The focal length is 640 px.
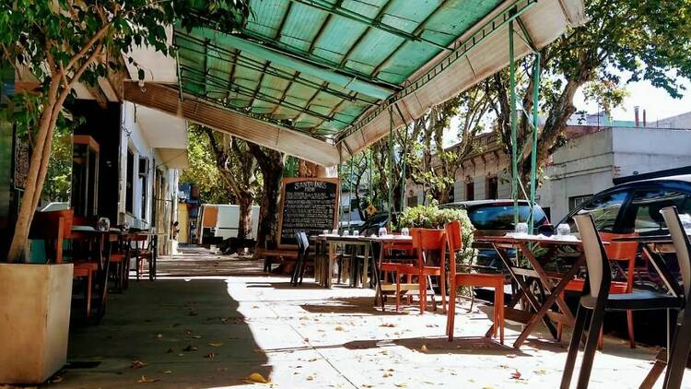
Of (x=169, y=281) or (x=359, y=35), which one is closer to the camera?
(x=359, y=35)

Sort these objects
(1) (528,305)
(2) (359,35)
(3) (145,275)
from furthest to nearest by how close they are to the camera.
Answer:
1. (3) (145,275)
2. (2) (359,35)
3. (1) (528,305)

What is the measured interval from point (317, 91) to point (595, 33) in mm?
6063

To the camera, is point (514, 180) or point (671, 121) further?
point (671, 121)

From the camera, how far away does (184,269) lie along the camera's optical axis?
1578 centimetres

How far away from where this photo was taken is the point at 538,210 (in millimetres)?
10961

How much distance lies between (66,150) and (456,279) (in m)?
6.69

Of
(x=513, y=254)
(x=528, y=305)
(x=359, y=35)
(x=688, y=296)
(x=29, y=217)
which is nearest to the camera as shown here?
(x=688, y=296)

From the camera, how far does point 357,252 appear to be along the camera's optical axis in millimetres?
11891

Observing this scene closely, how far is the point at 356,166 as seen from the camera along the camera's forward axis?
1203 inches

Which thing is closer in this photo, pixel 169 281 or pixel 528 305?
pixel 528 305

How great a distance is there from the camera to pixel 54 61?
445 centimetres

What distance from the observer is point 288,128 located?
46.4ft

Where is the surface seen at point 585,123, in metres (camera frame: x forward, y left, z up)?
(31.00, -11.59, 3.45)

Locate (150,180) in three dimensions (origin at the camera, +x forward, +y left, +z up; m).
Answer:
(20.14, 6.11, 0.45)

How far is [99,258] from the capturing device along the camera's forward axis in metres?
6.57

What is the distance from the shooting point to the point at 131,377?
4.20 metres

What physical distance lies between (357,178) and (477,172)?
22.6ft

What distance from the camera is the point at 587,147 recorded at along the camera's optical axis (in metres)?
24.2

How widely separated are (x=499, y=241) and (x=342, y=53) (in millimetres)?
4687

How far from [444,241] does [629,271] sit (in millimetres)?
2213

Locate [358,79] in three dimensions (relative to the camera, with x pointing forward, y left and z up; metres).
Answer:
(10.14, -0.21, 1.81)

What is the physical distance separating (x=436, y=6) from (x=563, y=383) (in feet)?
16.5
